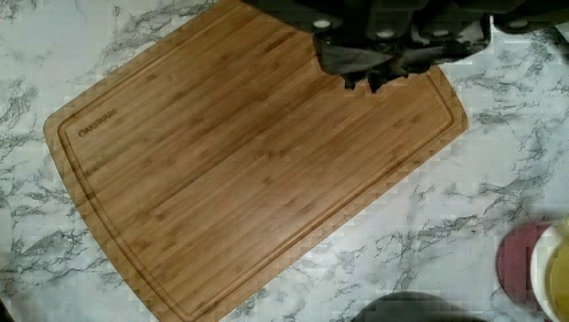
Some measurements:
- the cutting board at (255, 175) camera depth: 456 millimetres
